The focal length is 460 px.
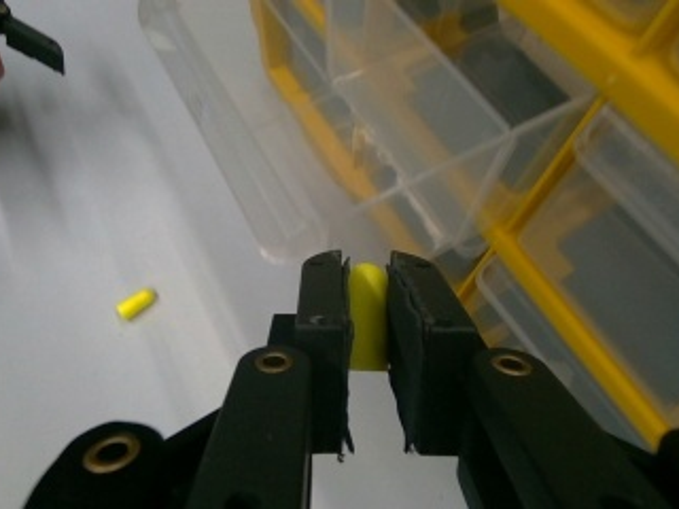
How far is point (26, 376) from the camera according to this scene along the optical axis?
0.290 meters

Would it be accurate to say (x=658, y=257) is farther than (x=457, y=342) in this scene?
Yes

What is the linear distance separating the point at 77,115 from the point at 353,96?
0.915 feet

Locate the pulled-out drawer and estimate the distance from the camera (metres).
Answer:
[296, 136], 0.379 metres

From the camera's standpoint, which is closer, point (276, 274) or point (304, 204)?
point (276, 274)

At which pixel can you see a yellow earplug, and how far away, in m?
(366, 314), 0.091 m

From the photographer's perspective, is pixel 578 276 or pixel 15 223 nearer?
pixel 578 276

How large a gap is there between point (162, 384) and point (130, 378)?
0.022 meters

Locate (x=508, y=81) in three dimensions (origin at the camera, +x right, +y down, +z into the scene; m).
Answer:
(0.093, -0.095, 0.257)

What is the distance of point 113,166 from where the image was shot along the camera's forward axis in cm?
36.4

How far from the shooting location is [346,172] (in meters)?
0.339

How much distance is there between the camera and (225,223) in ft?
1.126

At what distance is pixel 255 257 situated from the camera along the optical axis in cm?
33.2

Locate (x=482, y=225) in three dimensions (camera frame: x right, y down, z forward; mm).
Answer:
(58, -12, 192)

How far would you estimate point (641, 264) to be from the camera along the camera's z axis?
152 mm

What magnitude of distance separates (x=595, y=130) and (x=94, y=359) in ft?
0.998

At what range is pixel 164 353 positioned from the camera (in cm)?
30.0

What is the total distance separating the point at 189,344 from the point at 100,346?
0.060 m

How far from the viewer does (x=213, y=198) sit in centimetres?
35.3
